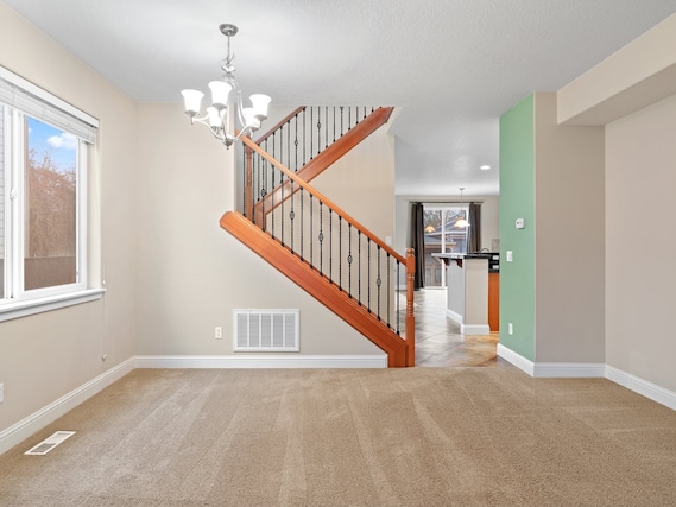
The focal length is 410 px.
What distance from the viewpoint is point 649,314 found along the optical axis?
3.58m

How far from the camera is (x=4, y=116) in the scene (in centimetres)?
255

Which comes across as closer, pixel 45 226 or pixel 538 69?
pixel 45 226

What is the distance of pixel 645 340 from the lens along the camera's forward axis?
361cm

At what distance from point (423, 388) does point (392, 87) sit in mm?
2728

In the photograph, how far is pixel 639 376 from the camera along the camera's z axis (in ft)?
12.0

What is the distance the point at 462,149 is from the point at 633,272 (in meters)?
3.15

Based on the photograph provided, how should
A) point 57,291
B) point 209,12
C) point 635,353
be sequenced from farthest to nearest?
point 635,353 > point 57,291 > point 209,12

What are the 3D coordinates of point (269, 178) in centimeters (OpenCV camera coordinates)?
(-98, -106, 586)

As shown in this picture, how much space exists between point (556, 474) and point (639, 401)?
1.67 m

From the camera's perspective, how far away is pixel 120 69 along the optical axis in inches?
132

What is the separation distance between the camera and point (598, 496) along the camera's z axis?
208 centimetres

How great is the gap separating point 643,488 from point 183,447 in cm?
252

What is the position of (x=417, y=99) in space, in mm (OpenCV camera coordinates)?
(781, -1523, 4120)

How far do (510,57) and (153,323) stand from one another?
13.2ft

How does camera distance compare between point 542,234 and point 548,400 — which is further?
point 542,234

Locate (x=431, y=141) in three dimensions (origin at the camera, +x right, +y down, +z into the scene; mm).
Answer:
(1300, -1554, 5821)

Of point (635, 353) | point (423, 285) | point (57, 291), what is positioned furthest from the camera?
point (423, 285)

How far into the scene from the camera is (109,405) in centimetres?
316

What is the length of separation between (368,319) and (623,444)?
222 centimetres

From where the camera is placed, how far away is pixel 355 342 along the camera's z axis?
4280mm

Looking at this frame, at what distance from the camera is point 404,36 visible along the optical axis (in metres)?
2.92

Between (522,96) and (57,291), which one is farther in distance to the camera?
(522,96)
